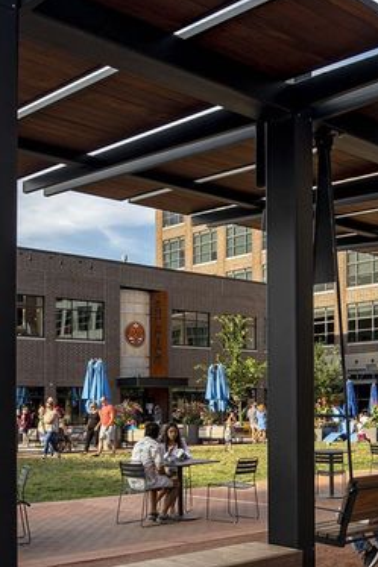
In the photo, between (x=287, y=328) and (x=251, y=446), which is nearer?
(x=287, y=328)

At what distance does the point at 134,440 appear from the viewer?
3091 centimetres

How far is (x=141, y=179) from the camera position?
935cm

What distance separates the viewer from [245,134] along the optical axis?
777cm

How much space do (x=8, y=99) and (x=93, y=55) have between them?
0.94 meters

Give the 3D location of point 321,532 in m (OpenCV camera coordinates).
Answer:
(1.13, 2.14, 7.50)

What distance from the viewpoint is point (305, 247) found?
7389 mm

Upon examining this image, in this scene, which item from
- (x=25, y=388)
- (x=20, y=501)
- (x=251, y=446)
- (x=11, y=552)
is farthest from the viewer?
(x=25, y=388)

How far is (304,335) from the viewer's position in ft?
24.1

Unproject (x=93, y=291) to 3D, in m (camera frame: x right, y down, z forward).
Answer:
(-5.07, 0.45, 47.13)

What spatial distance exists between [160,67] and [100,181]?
279cm

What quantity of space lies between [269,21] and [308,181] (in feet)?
5.50

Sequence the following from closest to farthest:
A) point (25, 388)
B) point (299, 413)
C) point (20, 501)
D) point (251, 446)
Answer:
point (299, 413), point (20, 501), point (251, 446), point (25, 388)

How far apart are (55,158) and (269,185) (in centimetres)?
234

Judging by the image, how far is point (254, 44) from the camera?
6651 millimetres

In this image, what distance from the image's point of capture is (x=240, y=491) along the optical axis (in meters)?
16.9

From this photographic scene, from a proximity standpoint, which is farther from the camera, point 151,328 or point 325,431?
point 151,328

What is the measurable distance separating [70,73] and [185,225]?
65.7 m

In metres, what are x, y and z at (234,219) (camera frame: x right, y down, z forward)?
(0.58, -0.81, 11.18)

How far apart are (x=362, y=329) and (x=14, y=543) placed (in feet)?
191

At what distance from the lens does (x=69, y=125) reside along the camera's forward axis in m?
8.01

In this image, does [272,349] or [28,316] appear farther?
[28,316]

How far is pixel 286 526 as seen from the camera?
725 centimetres
